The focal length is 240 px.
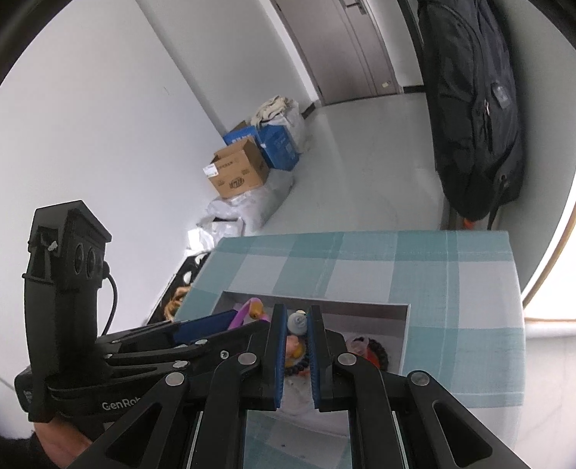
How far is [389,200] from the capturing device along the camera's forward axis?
3.031ft

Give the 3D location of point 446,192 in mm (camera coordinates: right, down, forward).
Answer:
(337, -95, 422)

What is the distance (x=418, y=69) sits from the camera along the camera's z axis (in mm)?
1549

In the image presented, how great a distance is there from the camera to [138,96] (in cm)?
83.7

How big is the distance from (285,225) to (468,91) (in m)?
0.93

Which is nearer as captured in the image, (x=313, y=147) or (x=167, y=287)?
(x=167, y=287)

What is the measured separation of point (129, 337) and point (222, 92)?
1.57 metres

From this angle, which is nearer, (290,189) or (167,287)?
(167,287)

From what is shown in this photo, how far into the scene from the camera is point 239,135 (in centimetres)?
127.0

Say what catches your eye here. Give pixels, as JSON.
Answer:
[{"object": "dark bead bracelet", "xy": [380, 353]}]

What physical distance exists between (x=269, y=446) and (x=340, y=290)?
0.18 m

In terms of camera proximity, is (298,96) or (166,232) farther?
(298,96)

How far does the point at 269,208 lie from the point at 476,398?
43.68 inches

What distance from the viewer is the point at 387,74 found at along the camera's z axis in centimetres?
174.1

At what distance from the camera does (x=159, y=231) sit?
101.7cm

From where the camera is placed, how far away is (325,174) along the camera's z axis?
49.91 inches

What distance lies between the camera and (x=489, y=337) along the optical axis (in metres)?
0.14

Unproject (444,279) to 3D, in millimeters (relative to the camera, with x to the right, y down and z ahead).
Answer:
(157, 43, 198)
